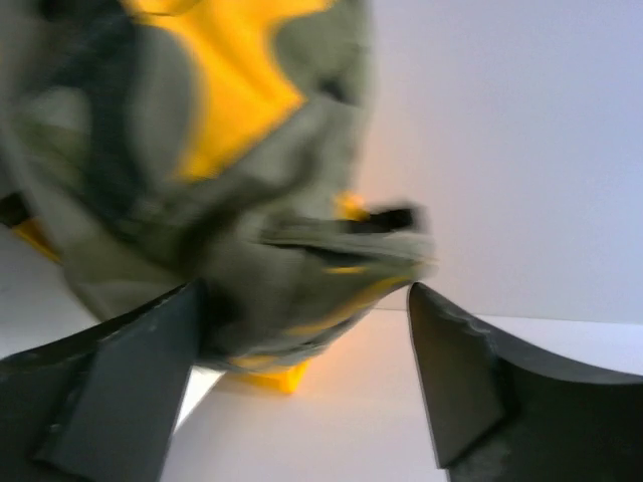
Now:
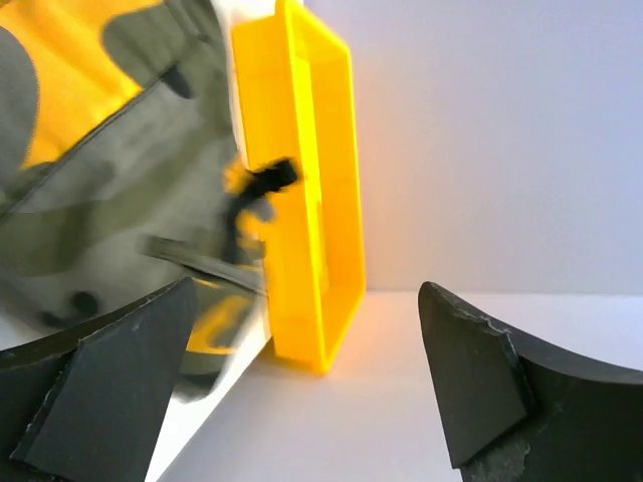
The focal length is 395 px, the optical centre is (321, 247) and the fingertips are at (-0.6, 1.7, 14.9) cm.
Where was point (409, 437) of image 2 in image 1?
[370, 458]
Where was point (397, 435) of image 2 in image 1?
[358, 456]
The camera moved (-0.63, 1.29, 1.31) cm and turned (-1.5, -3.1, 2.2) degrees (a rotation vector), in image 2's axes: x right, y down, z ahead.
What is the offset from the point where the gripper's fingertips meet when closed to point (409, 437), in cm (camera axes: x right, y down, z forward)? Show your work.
In image 1: (370, 458)
Lens distortion: small
Corrected for the turn = (370, 458) rotated by (1.5, 3.1, -2.2) degrees = (399, 444)
Parallax in x = 399 - 409 = -10 px
Pixels from centre = 399 - 321 = 78 px
Depth = (focal length * move right - pixels from centre * move ahead) / parallax = (395 * (-0.63) - 78 * 1.31) / (-10) = (-248.85 - 102.18) / (-10) = -351.03 / (-10) = 35.1 cm
Right of the camera ~ 7.9 cm
Down from the camera ~ 17.1 cm
Offset = (right, down, depth) - fingertips = (7.9, 17.1, 35.1) - (-0.6, 1.7, 14.9) = (8.5, 15.4, 20.2) cm
Between the fingers? no
